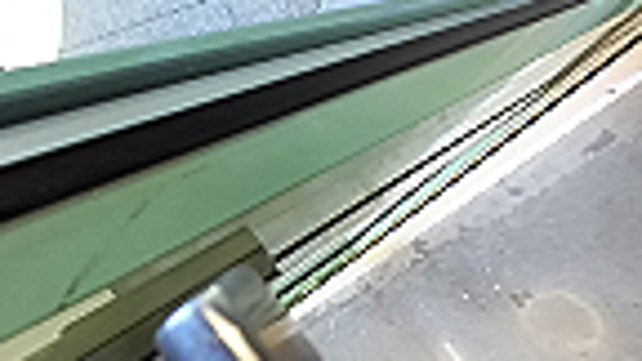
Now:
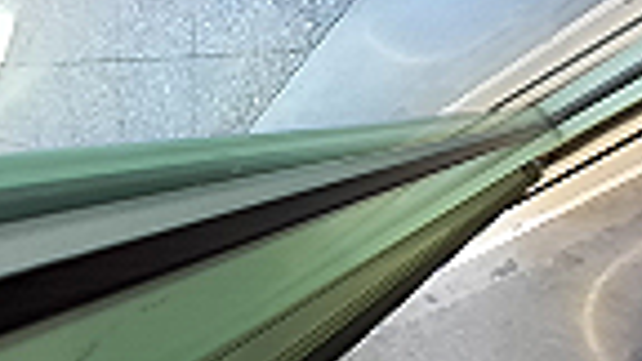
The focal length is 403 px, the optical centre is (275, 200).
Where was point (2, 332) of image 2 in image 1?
on the gripper
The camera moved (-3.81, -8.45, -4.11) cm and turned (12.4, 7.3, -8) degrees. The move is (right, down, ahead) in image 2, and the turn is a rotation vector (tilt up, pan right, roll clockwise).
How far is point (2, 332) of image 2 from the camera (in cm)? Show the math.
Same point in image 1: it moves with the camera, so can't triangulate
Depth by eye ≈ 11.6 cm
